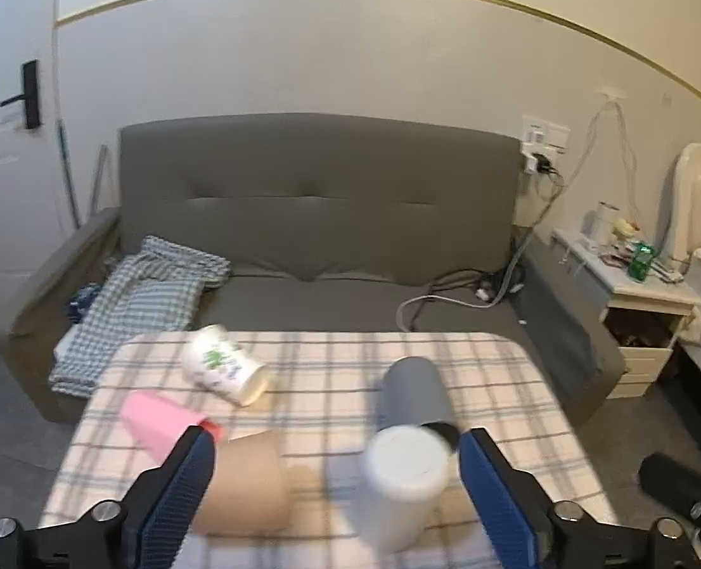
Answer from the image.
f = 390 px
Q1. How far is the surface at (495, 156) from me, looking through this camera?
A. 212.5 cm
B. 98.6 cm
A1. B

